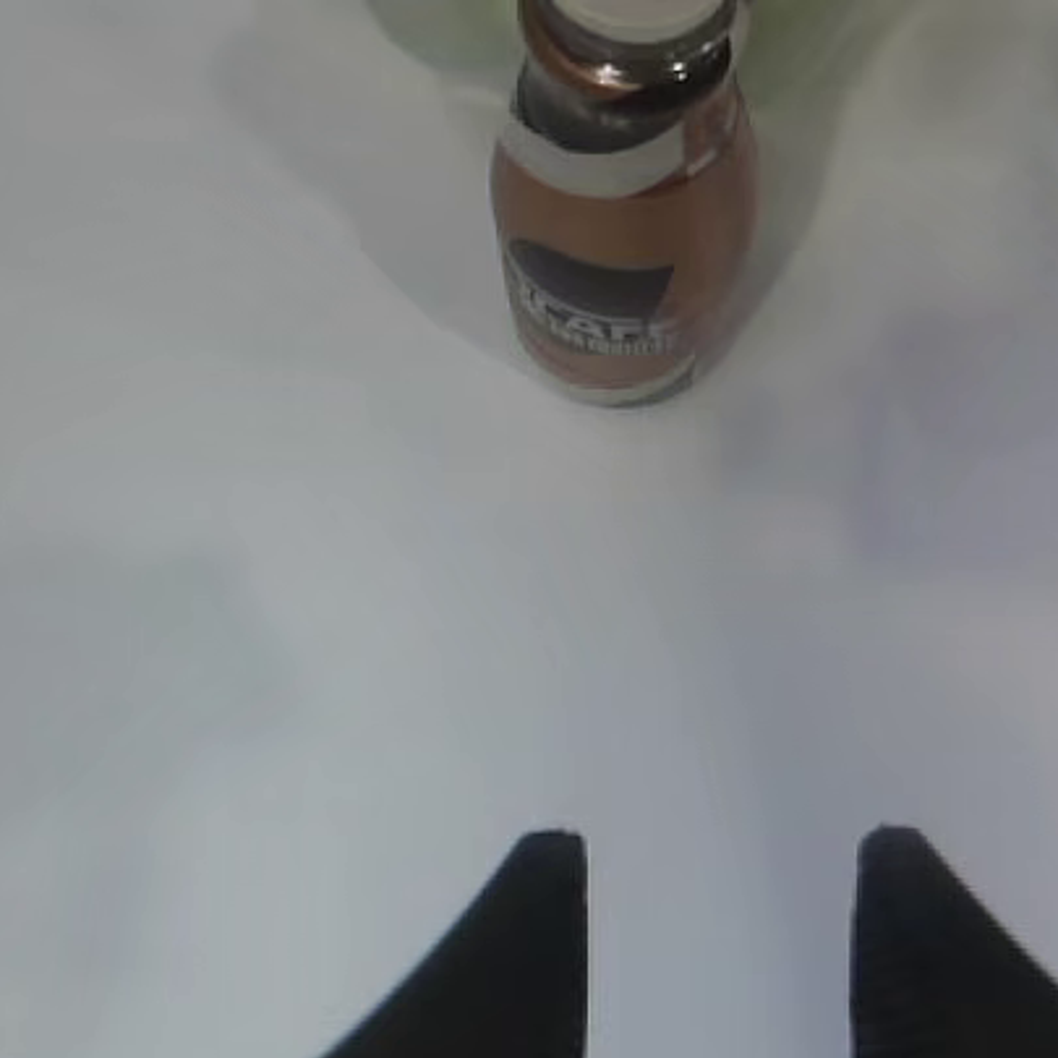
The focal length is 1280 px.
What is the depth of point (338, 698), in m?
0.327
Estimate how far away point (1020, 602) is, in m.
0.343
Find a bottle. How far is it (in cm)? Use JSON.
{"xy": [628, 158], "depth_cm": 23.0}
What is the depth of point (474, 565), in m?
0.335
